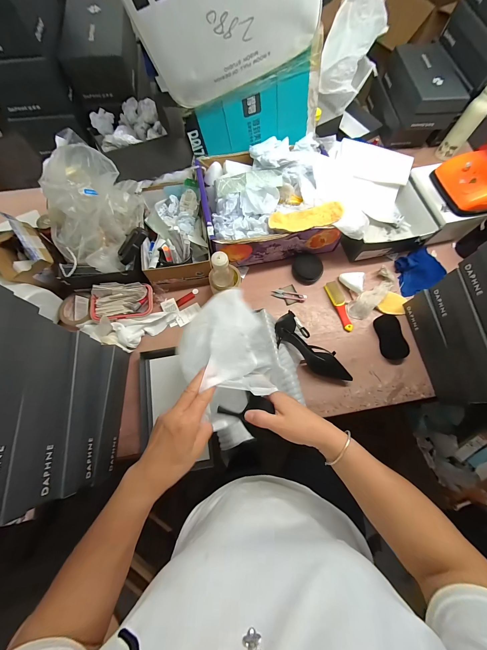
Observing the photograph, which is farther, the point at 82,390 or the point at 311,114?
the point at 311,114

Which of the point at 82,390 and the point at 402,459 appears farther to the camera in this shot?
the point at 402,459

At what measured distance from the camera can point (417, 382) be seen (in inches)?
26.13

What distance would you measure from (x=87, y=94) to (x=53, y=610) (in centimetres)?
107.7

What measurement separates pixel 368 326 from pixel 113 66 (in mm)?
1013

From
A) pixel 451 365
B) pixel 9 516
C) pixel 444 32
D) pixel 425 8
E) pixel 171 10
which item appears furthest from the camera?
pixel 425 8

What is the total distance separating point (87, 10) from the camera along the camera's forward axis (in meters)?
0.671

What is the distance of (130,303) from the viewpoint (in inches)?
26.39

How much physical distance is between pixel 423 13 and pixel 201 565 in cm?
265.1

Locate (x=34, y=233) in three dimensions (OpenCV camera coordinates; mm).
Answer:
(-562, -245, 655)

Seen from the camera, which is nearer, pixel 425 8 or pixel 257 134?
pixel 257 134

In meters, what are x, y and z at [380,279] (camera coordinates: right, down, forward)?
(0.434, -0.144, 0.770)

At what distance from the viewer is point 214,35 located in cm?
48.2

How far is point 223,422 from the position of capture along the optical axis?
15.03 inches

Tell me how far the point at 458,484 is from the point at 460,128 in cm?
123.7

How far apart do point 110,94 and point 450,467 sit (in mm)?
1647

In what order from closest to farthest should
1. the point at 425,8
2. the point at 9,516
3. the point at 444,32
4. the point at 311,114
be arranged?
1. the point at 9,516
2. the point at 311,114
3. the point at 444,32
4. the point at 425,8

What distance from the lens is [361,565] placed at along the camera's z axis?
0.776 ft

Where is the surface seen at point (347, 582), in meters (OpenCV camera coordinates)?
(0.089, 0.220, 0.208)

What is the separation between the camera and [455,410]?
3.043 ft

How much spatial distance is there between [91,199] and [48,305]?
0.302 meters

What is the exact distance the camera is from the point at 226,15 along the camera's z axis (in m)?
0.462

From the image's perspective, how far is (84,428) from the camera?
0.484 metres
